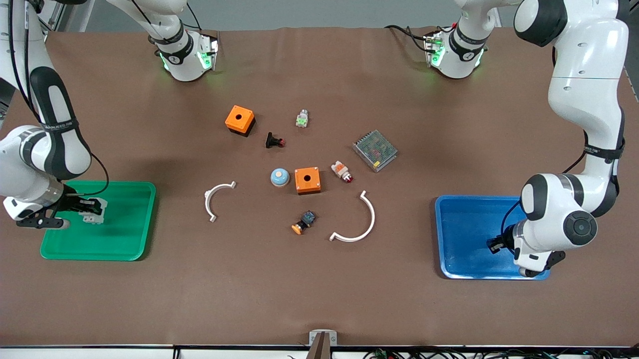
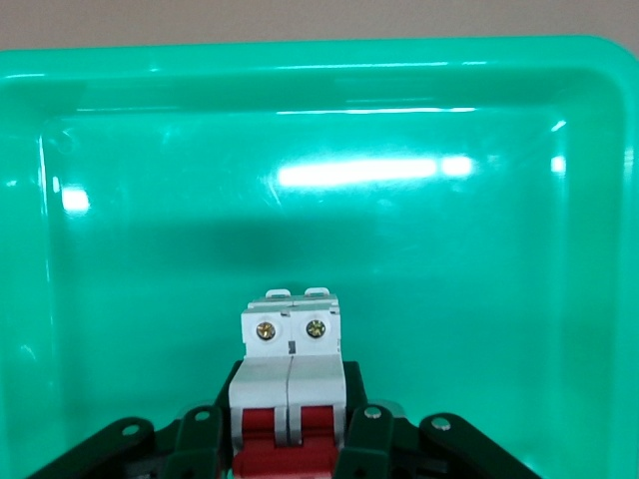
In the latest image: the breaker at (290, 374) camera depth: 128 millimetres
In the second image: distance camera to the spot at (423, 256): 210 millimetres
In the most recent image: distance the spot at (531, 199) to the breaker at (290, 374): 160 millimetres
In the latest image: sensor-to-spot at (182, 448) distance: 97 millimetres
